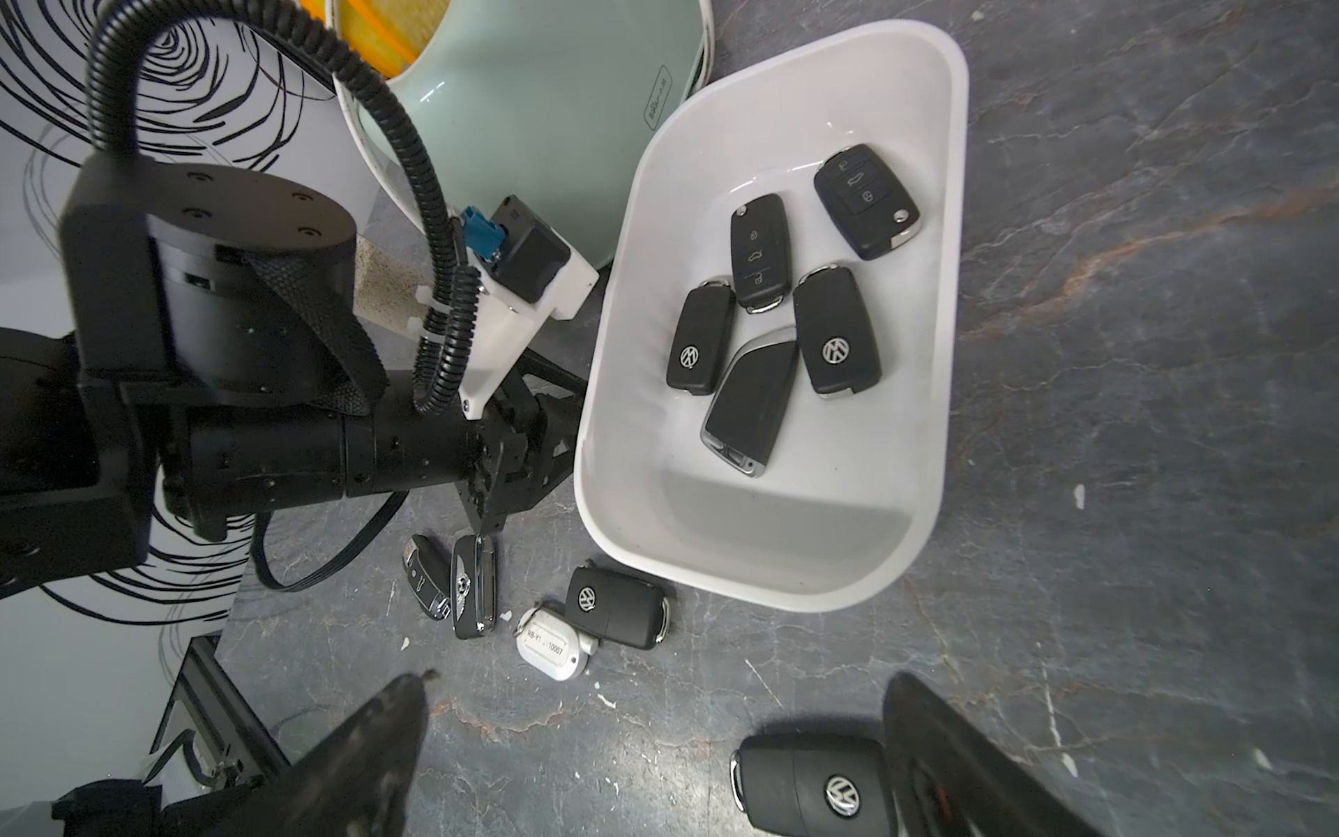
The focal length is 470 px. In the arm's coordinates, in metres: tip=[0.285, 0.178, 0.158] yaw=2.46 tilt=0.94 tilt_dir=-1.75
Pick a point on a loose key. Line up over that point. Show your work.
Loose key: pixel (803, 789)
Spot straight below the gripper: (841, 631)
Error right in the picture ≈ -0.017 m
Error up in the picture ≈ -0.056 m
Picture right, in the arm's axes = (cos(yaw), sin(yaw)) = (cos(2.46), sin(2.46)) = (-0.777, 0.630)
Picture up, in the arm's axes = (-sin(yaw), cos(yaw)) = (-0.630, -0.777)
Move = error right × picture right + error up × picture up = -0.017 × (-0.777, 0.630) + (-0.056) × (-0.630, -0.777) = (0.048, 0.033) m
Goal = tip + move = (0.285, 0.178) + (0.048, 0.033) = (0.333, 0.211) m
Distance to move = √(0.048² + 0.033²) = 0.058 m
Lined up to begin with (within 0.02 m)? 0.058 ≥ 0.02, so no
